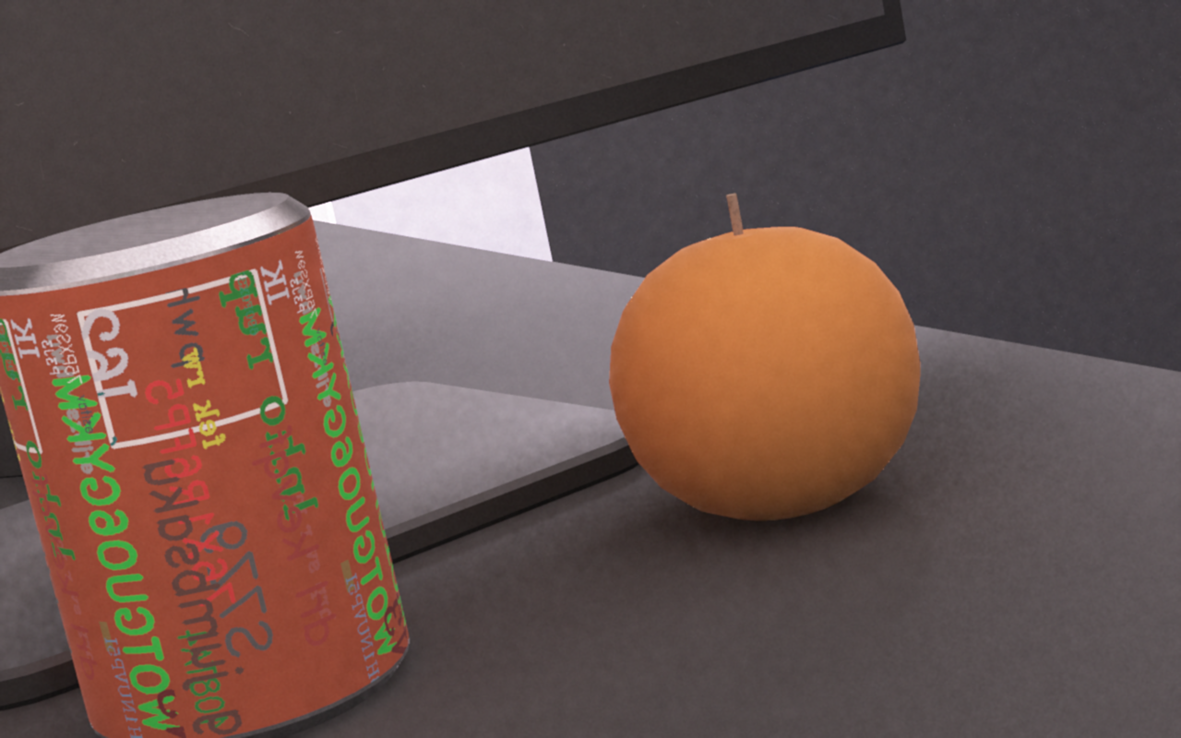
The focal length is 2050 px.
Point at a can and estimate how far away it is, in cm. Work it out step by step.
Pixel: (199, 470)
Endpoints: (34, 516), (363, 440)
Span in pixels = √((363 − 34)² + (516 − 440)²) = 338 px
Real span ≈ 7.2 cm
Depth = focal length × real span / span in pixels = 2050 × 7.2 / 338 = 43.7 cm
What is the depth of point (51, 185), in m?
0.57
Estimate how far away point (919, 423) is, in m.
0.58
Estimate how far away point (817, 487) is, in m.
0.49
